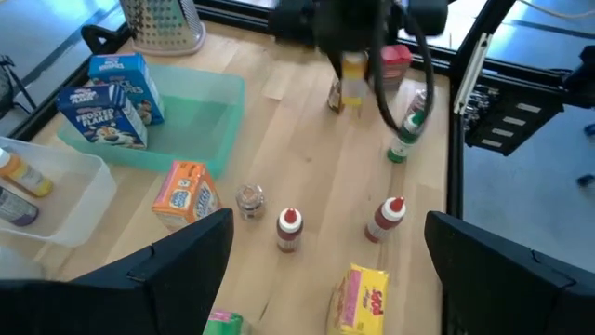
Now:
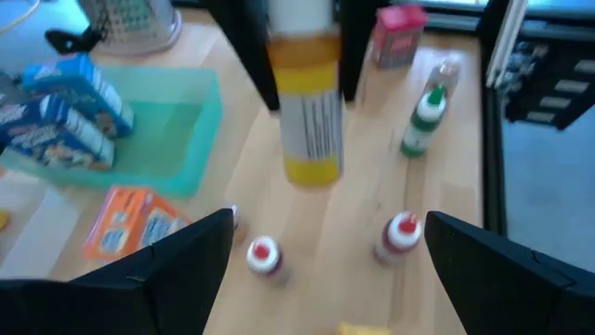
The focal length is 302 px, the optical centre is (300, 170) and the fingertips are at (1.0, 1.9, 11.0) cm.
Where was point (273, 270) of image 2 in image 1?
[297, 232]
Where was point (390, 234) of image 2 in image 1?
[382, 212]
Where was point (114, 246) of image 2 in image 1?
[181, 204]
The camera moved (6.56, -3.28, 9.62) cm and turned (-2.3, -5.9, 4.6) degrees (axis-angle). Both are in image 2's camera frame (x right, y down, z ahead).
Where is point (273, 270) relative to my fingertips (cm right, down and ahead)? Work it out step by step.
Match in image 1: (297, 232)
Lens distortion: small
Without the rotation = (297, 232) rotated by (2.3, 5.9, -4.6) degrees = (333, 219)
Parallax in x = 333 - 273 = 60 px
Pixels from centre = 333 - 300 = 33 px
Depth = (focal length * move right - pixels from centre * move ahead) / parallax = (302 * 6.56 - 33 * 9.62) / 60 = (1981.12 - 317.46) / 60 = 1663.66 / 60 = 27.7 cm
Right of the camera = (x - centre x) * depth / focal length = (273 - 300) * 27.7 / 302 = -2.5 cm
Down from the camera = (y - centre y) * depth / focal length = (270 - 170) * 27.7 / 302 = 9.2 cm
Offset = (right, down, depth) - fingertips = (-2.5, 9.2, 27.7) - (1.0, 1.9, 11.0) = (-3.5, 7.3, 16.7) cm
Is that point where the fingertips would close? no
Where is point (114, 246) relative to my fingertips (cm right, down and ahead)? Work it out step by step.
Match in image 1: (181, 204)
Lens distortion: small
Without the rotation = (181, 204) rotated by (2.3, 5.9, -4.6) degrees = (219, 199)
Parallax in x = 219 - 114 = 105 px
Pixels from centre = 219 - 300 = -81 px
Depth = (focal length * move right - pixels from centre * move ahead) / parallax = (302 * 6.56 - (-81) * 9.62) / 105 = (1981.12 - (-779.22)) / 105 = 2760.34 / 105 = 26.3 cm
Right of the camera ≈ -16.4 cm
Down from the camera ≈ 6.7 cm
Offset = (right, down, depth) - fingertips = (-16.4, 6.7, 26.3) - (1.0, 1.9, 11.0) = (-17.4, 4.8, 15.3) cm
Is that point where the fingertips would close? no
